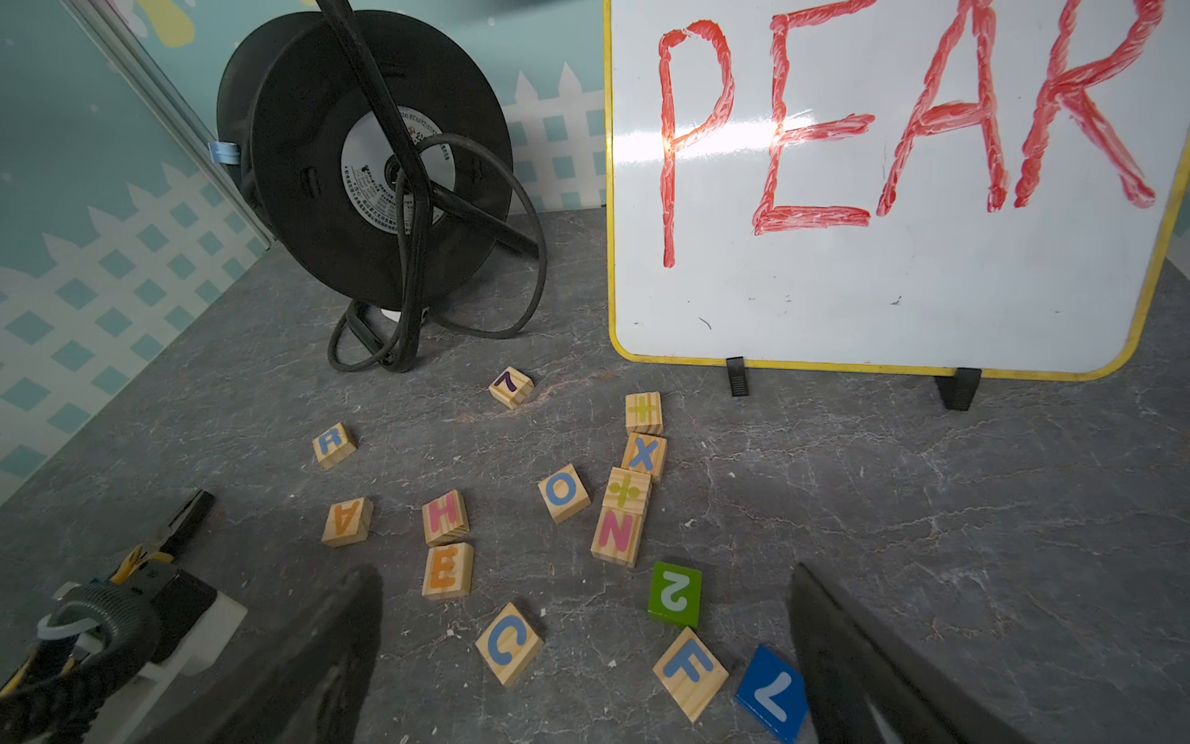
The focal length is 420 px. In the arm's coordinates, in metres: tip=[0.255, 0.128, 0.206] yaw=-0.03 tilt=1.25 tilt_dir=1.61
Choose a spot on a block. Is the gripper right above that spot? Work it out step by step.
Block: at (688, 670)
Where the gripper would land: (660, 719)
Offset right in the picture: about 0.019 m
Offset up in the picture: about 0.018 m
Picture right, in the arm's axes = (cos(yaw), sin(yaw)) = (cos(-0.03), sin(-0.03)) = (1.000, -0.030)
Picture up, in the arm's axes = (-sin(yaw), cos(yaw)) = (0.030, 1.000)
Move = offset right * picture right + offset up * picture up = 0.019 * (1.000, -0.030) + 0.018 * (0.030, 1.000) = (0.020, 0.017) m
Goal = tip + move = (0.255, 0.128) + (0.020, 0.017) = (0.275, 0.145) m
Distance to move = sqrt(0.020^2 + 0.017^2) = 0.026 m
Lined up (within 0.02 m)? 0.026 >= 0.02, so no
